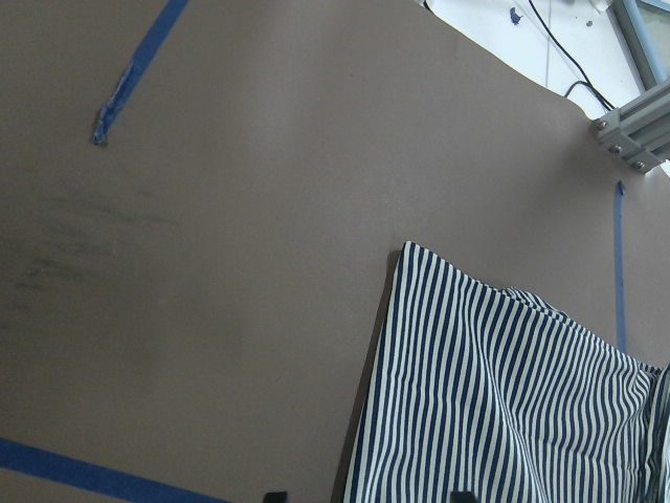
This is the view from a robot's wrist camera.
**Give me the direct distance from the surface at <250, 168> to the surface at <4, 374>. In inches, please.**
Approx. 6.3 in.

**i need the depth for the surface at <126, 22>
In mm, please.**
Approx. 283 mm.

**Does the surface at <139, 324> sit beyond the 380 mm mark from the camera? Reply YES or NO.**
NO.

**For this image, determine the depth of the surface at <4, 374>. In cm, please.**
Approx. 20.2 cm.

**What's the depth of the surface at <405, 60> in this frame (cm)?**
Approx. 38.3 cm.

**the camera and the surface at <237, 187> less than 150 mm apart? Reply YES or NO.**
NO.

